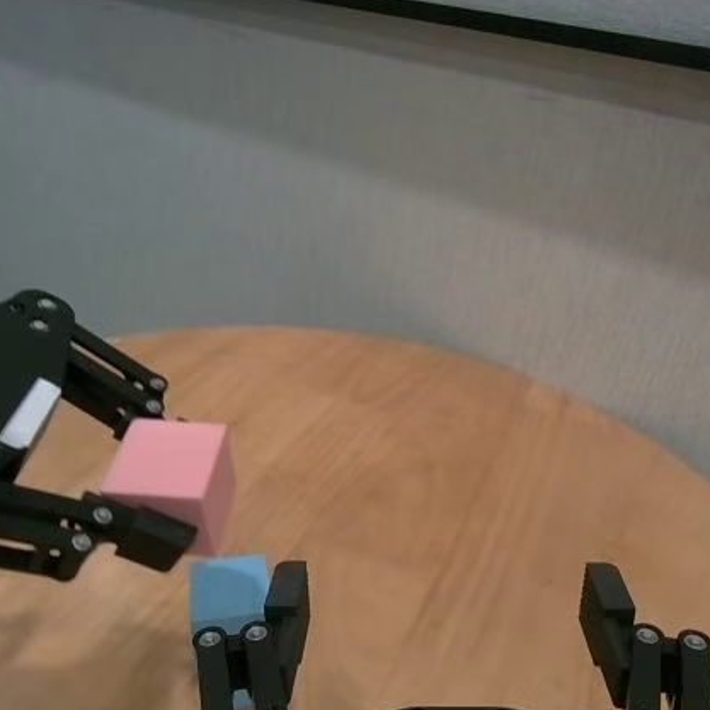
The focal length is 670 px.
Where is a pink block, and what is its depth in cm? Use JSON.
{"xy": [172, 469], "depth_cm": 19.8}
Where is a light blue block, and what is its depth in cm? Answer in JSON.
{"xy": [229, 588], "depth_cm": 25.6}
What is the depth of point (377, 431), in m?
0.458
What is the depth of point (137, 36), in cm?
66.1
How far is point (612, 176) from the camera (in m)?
0.445
